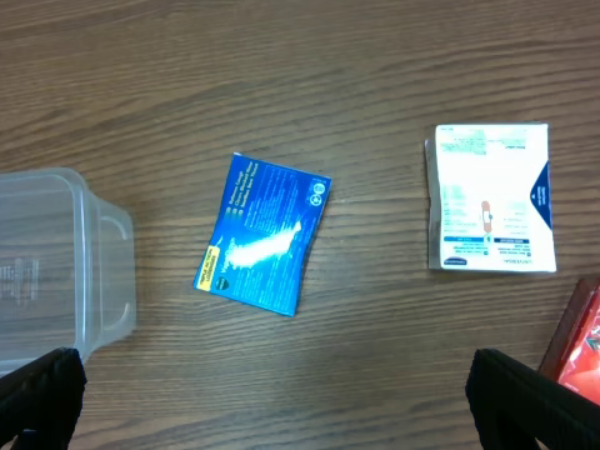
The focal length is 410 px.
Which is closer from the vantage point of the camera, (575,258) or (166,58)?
(575,258)

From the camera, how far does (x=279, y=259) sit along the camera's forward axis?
31.0 centimetres

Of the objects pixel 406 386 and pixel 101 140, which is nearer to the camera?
pixel 406 386

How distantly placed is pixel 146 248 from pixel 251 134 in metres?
0.14

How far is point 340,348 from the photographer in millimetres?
330

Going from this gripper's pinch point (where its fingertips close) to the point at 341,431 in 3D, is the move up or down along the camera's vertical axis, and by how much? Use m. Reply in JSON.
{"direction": "down", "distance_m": 0.128}

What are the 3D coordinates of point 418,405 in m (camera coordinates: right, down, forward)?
(0.091, 0.140, 0.322)

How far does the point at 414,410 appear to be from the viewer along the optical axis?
1.055 feet

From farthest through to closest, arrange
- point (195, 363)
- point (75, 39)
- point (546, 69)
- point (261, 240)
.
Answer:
1. point (75, 39)
2. point (546, 69)
3. point (195, 363)
4. point (261, 240)

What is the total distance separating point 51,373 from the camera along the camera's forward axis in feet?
0.27

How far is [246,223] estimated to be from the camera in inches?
12.35

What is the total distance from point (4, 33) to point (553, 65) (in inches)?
20.38

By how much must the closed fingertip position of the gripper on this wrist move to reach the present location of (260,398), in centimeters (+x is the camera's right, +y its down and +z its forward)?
(-2.5, 10.6, 23.2)

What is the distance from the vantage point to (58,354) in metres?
0.08

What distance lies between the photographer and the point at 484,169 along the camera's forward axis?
306 mm

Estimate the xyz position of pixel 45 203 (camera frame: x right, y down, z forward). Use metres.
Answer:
(-0.235, -0.020, 0.356)

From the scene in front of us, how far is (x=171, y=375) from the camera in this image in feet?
1.08

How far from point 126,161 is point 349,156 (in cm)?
20.0

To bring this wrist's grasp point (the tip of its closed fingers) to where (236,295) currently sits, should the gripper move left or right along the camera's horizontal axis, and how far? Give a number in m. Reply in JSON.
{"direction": "left", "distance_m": 0.042}

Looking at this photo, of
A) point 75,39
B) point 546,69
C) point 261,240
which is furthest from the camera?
point 75,39

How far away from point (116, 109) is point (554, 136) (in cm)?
38.4

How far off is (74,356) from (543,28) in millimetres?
428

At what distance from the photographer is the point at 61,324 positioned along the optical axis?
0.34 meters

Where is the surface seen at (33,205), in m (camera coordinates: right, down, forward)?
(-0.247, -0.018, 0.356)

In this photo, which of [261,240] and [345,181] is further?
[345,181]

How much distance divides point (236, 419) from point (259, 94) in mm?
278

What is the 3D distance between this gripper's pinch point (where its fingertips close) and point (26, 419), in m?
0.05
